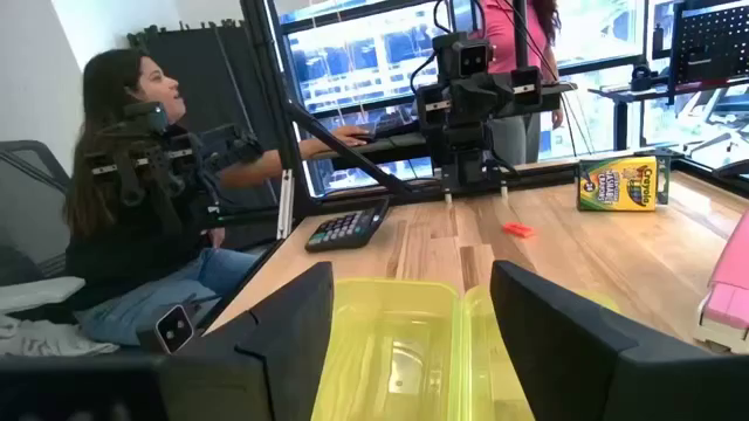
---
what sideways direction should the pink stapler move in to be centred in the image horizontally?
Left.
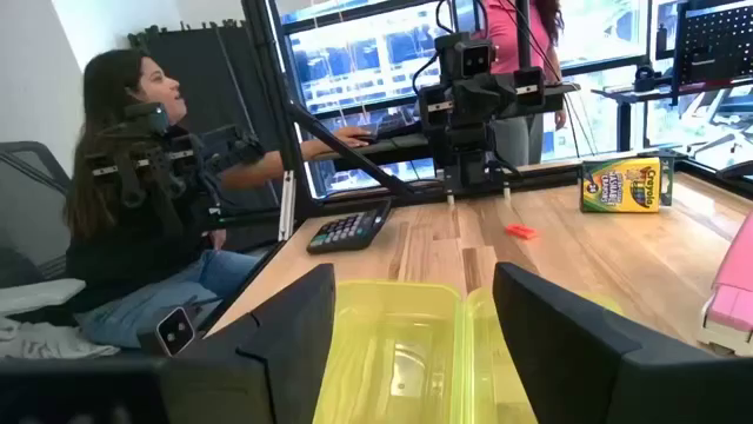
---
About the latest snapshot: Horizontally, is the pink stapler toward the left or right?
Right.
